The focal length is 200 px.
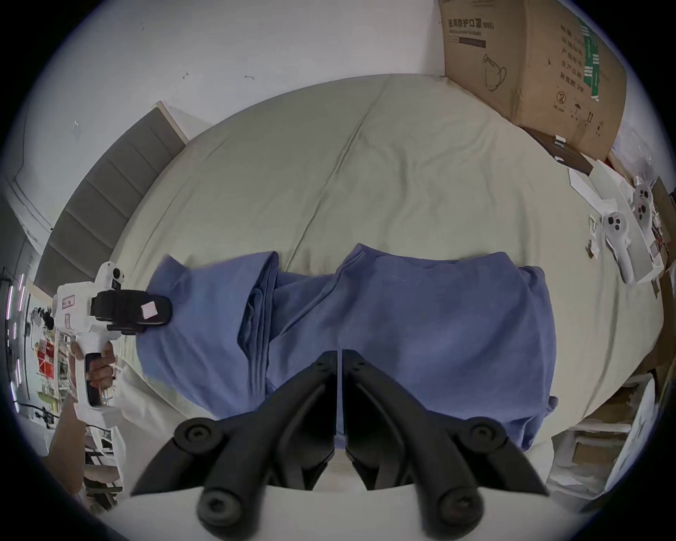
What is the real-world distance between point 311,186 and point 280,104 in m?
0.64

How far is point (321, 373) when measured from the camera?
8.2cm

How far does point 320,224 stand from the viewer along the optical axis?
229 millimetres

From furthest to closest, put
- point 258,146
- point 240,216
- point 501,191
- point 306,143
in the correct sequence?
1. point 258,146
2. point 306,143
3. point 240,216
4. point 501,191

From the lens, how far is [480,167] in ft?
0.73

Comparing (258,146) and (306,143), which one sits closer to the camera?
(306,143)

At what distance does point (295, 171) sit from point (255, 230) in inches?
4.84

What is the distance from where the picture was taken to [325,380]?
0.08m

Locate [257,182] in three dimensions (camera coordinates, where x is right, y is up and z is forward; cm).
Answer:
(-13.9, 15.4, 30.9)

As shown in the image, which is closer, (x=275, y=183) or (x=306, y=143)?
(x=275, y=183)

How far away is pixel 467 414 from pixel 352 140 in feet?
1.32

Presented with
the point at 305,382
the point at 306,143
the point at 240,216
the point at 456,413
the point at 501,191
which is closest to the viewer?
the point at 305,382

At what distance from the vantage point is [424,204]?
0.692 ft

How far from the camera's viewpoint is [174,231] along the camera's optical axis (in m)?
0.33

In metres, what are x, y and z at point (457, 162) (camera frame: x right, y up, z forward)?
(0.177, 0.161, 0.234)

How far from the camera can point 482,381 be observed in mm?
117

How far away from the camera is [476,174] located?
0.22m

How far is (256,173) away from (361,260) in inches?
11.03

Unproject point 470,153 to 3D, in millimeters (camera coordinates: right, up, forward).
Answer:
(215, 190, 240)

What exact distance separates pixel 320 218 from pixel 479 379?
23.2cm

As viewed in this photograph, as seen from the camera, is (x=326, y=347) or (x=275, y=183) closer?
(x=326, y=347)

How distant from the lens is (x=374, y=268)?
0.18m

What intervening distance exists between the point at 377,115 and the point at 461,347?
0.45 metres
